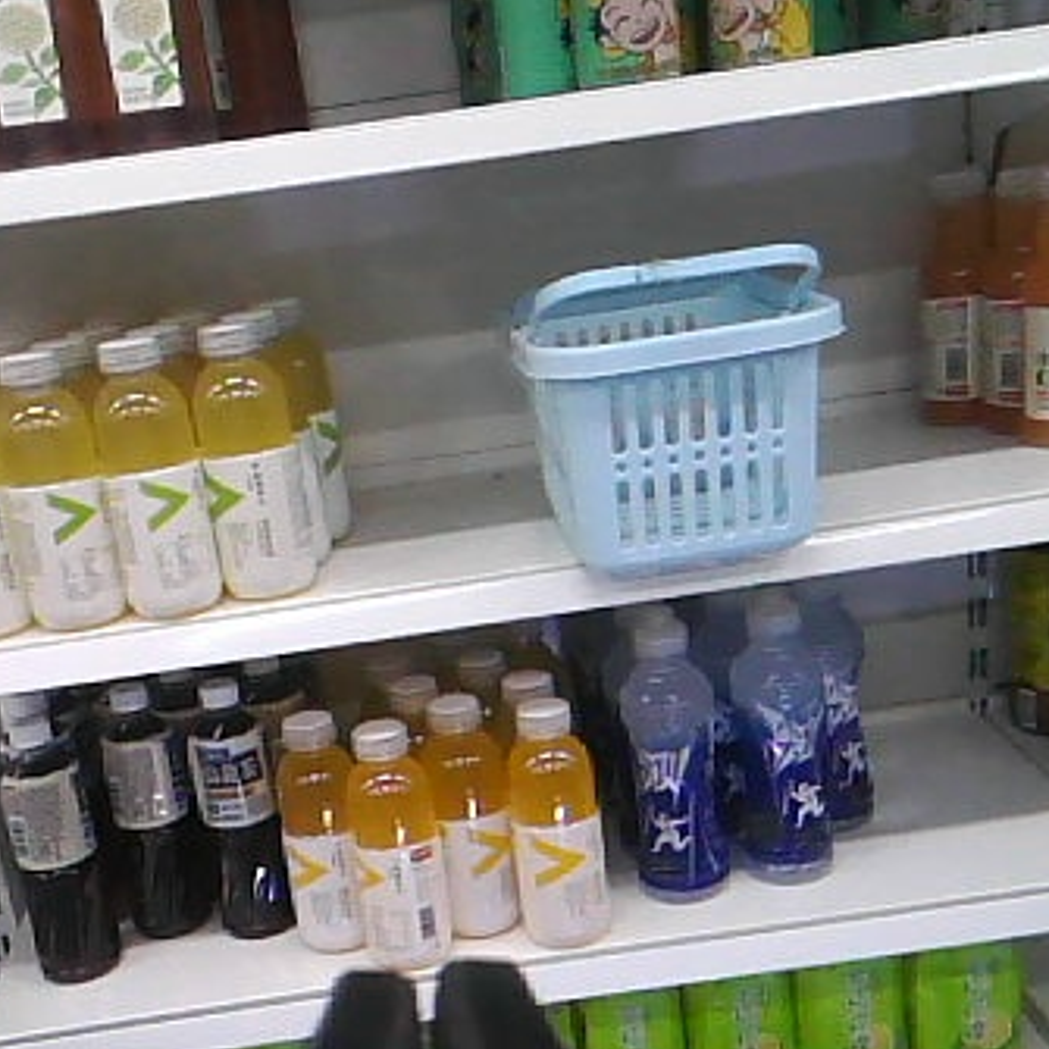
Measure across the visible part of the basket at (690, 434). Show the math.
Actual size ≈ 19.1 cm
Opposite edges: (666, 260), (709, 561)
Apparent size = √((709 - 666)² + (561 - 260)²) = 304 px
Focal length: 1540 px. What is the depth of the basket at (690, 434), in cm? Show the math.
Depth = focal length × actual size / apparent size = 1540 × 19.1 / 304 = 96.8 cm
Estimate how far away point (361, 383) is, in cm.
135.0
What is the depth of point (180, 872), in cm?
124.2
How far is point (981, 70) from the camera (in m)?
0.945
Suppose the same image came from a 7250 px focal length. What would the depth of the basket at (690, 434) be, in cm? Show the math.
Depth = focal length × actual size / apparent size = 7250 × 19.1 / 304 = 455.5 cm
